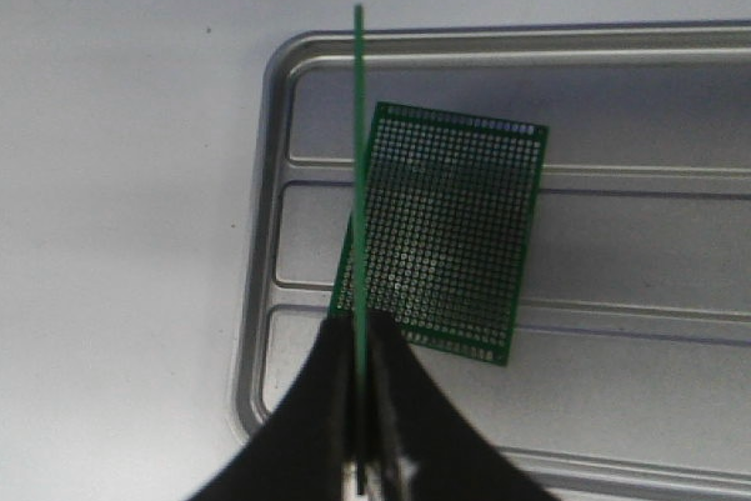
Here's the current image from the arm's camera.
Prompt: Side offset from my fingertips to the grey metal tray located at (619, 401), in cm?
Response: right: 7.8

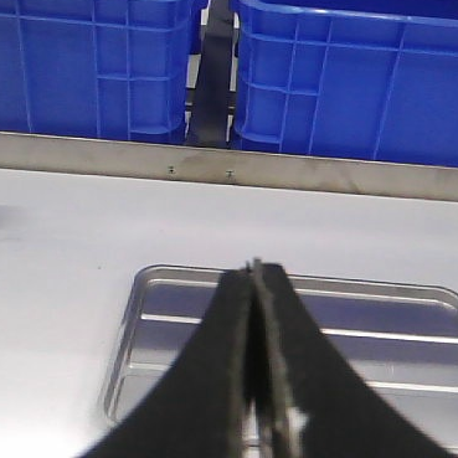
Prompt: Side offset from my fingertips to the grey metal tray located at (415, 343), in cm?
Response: right: 10.9

